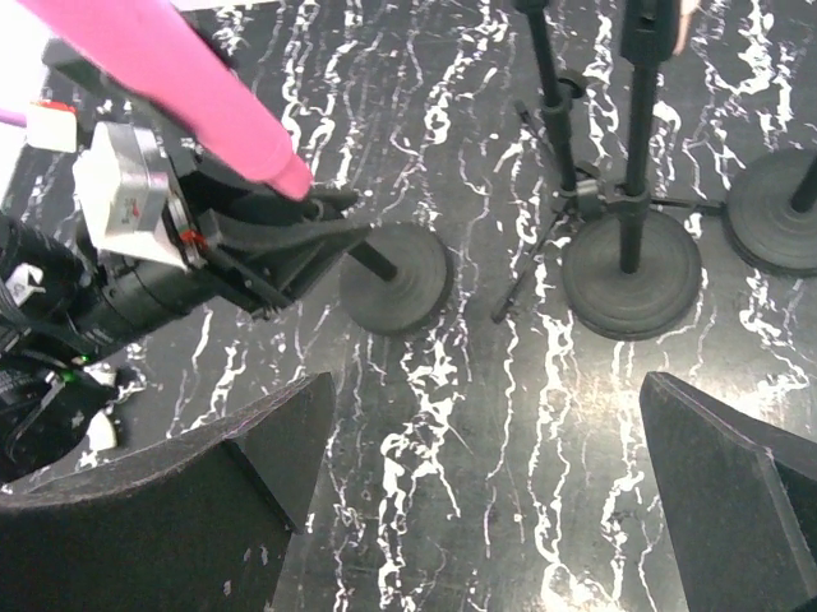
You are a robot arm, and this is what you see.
fingertips to the pink microphone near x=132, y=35 = 6.8 in
the white label near x=23, y=283 offset from gripper (L/R) = left 9.5 in
end effector advance needed to reach the white label near x=23, y=283 = 4.6 in
